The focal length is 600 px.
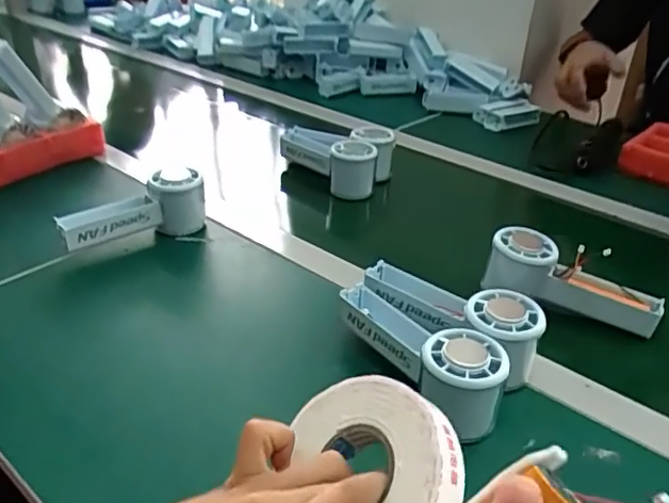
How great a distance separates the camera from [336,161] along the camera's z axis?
71.9 cm

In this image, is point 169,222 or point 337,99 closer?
point 169,222

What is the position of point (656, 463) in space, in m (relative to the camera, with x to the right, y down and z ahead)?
(0.217, 0.142, 0.405)

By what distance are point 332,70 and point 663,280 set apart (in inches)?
27.61

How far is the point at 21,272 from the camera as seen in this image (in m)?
0.576

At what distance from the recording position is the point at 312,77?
115.8 cm

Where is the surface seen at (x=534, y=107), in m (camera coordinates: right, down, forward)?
(0.334, -0.241, 1.005)

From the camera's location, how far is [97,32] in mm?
1397

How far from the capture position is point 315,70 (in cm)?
115.4

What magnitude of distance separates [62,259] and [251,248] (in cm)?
18.4

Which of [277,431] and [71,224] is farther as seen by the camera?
[71,224]

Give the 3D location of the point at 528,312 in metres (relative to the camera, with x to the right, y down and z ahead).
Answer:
(0.144, 0.045, 0.445)

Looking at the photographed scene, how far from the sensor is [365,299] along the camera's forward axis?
49.7 centimetres

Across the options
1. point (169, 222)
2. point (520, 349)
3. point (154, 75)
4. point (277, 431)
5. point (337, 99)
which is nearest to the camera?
point (277, 431)

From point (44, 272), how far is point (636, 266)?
0.658m

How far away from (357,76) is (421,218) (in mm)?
327

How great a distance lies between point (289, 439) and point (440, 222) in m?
0.740

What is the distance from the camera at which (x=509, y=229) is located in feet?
1.842

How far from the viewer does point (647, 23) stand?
107.8cm

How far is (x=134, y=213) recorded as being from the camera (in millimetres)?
607

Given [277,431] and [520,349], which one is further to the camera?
[520,349]

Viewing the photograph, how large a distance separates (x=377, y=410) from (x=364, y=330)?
20.3cm

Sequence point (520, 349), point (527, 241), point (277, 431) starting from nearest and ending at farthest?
point (277, 431), point (520, 349), point (527, 241)
